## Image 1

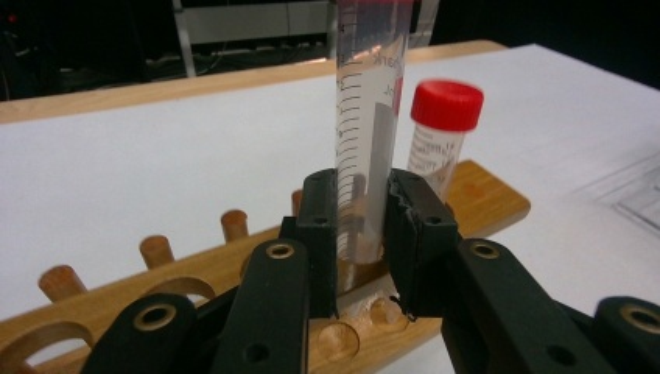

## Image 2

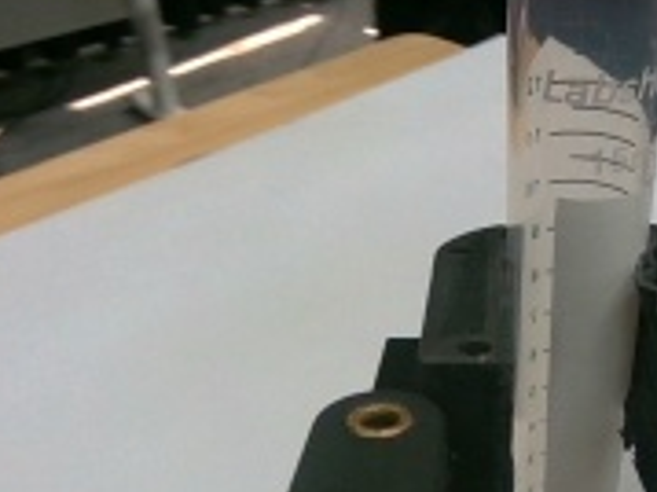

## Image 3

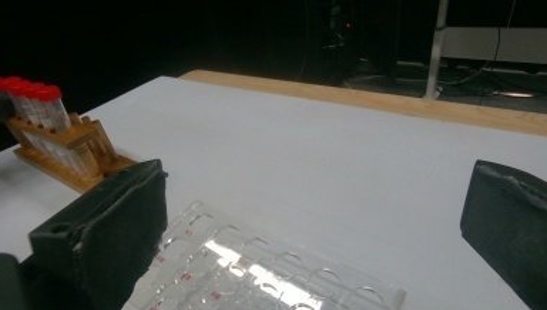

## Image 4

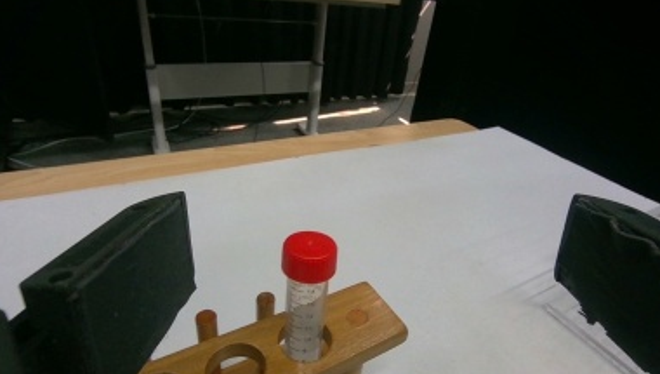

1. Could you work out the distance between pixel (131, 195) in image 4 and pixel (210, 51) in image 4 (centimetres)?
around 171.3 cm
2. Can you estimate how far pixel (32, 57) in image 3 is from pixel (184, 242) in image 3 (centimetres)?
around 114.1 cm
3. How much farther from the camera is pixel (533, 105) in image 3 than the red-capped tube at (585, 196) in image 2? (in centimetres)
140.2 cm
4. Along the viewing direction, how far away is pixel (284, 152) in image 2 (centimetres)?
around 47.3 cm
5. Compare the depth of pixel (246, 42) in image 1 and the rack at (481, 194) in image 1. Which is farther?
pixel (246, 42) in image 1
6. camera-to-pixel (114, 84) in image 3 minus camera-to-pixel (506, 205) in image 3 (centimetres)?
around 119.3 cm
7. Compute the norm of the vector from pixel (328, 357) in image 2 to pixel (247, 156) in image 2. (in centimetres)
around 17.9 cm
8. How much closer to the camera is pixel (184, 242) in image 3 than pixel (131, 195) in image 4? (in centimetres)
17.4 cm
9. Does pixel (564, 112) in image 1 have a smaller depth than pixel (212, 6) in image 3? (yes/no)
yes
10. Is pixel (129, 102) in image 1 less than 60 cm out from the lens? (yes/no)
yes
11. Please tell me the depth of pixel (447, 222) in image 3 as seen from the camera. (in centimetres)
around 27.0 cm
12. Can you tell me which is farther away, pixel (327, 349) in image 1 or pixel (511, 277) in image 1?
pixel (327, 349) in image 1
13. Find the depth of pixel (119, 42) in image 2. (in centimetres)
around 231.1 cm
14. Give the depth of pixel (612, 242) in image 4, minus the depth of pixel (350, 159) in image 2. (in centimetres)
-38.9 cm
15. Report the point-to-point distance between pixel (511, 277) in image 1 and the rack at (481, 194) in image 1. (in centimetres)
around 8.3 cm
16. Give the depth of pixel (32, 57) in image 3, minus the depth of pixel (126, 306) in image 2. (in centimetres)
64.4 cm
